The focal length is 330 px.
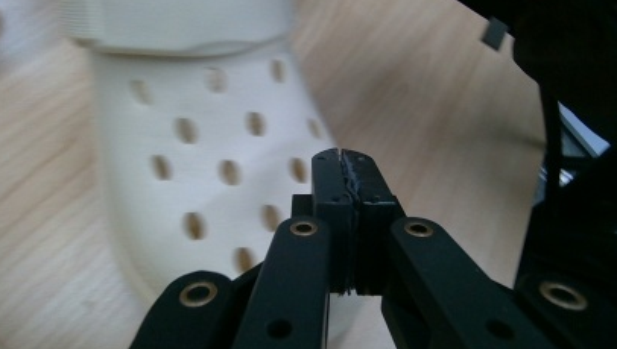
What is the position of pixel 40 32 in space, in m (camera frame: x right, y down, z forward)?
(-0.162, -0.086, 0.197)

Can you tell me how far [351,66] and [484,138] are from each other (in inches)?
4.59

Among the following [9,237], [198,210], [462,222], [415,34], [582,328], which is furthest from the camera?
[415,34]

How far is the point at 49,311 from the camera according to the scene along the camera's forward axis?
0.141 metres

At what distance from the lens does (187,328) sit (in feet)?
0.168

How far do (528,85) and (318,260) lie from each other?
323mm

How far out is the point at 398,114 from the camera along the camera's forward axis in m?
0.243

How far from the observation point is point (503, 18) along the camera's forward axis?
0.327 metres

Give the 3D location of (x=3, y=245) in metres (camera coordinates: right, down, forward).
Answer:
(-0.137, 0.032, 0.147)

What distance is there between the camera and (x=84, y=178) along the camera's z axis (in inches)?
6.60

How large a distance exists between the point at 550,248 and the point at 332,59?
204 mm

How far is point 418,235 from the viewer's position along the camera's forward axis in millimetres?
70

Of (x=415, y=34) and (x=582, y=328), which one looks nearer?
(x=582, y=328)

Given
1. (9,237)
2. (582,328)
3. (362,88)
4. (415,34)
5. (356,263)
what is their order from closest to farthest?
(582,328) → (356,263) → (9,237) → (362,88) → (415,34)

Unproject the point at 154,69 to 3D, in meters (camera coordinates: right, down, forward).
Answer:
(-0.059, -0.040, 0.124)

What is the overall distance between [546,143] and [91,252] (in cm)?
32.6

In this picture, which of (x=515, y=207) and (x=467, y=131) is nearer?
(x=515, y=207)

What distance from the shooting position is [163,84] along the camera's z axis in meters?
0.126

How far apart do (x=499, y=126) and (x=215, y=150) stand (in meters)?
0.239

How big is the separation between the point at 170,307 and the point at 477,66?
0.318 m

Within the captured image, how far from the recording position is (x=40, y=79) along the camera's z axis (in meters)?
0.184

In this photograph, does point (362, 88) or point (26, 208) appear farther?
point (362, 88)

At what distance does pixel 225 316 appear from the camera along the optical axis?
0.056 metres
